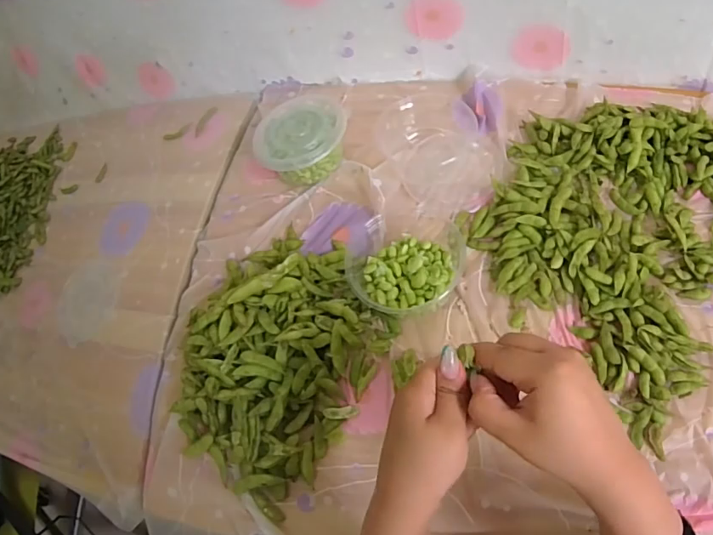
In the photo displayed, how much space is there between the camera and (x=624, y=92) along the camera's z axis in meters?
0.616

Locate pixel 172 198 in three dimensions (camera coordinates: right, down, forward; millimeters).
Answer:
(-267, -90, 707)

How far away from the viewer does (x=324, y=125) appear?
1.995 ft

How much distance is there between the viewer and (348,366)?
51.1 cm

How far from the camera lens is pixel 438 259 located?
1.703ft

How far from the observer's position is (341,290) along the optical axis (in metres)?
0.558

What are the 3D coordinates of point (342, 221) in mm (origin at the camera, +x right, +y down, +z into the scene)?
(-17, -53, 609)

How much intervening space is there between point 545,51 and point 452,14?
0.446ft

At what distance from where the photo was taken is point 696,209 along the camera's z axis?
1.617ft

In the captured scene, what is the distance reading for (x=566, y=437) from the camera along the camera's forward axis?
268mm

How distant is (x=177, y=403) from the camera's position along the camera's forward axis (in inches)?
20.72

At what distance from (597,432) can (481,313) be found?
244mm

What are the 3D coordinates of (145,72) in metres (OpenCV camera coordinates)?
(-0.387, -0.311, 0.808)

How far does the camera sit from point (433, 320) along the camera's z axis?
1.693ft
